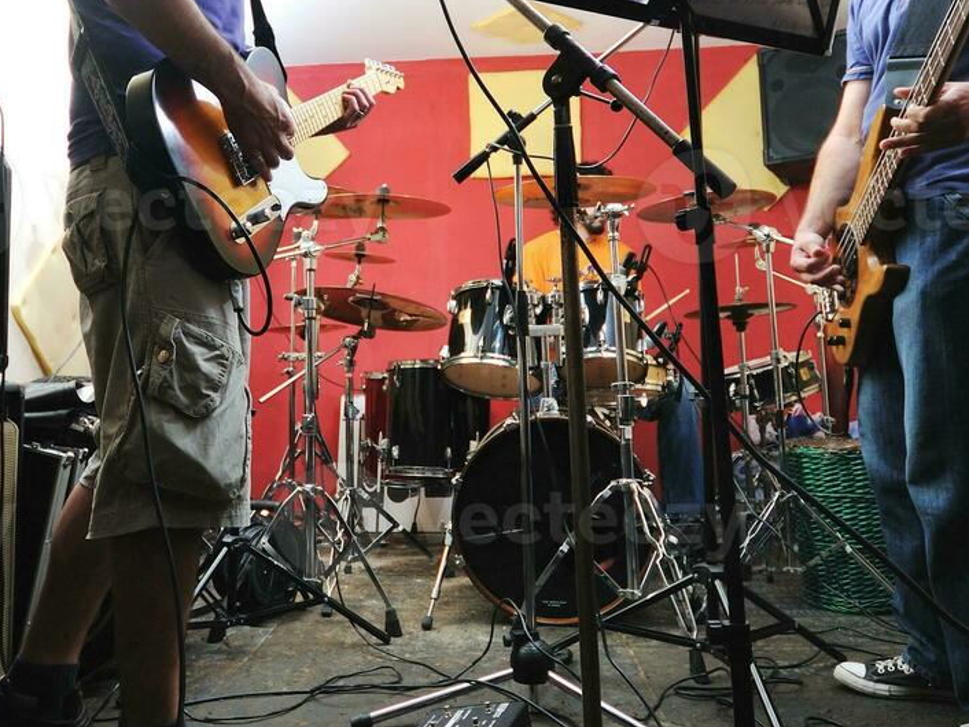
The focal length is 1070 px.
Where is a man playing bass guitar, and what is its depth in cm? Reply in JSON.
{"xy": [964, 287], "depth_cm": 167.4}
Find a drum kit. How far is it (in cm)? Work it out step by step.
Pixel: (504, 365)
Endpoints: (288, 442), (807, 354)
Apparent size = √((807 - 288)² + (442 - 354)²) = 526 px
True size ≈ 154.9 cm
Depth = focal length · true size / apparent size = 1070 · 154.9 / 526 = 315.1 cm
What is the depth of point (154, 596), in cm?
140.6
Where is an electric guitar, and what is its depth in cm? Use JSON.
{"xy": [943, 50], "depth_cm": 167.0}
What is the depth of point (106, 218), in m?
1.45
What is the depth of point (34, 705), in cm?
155.1
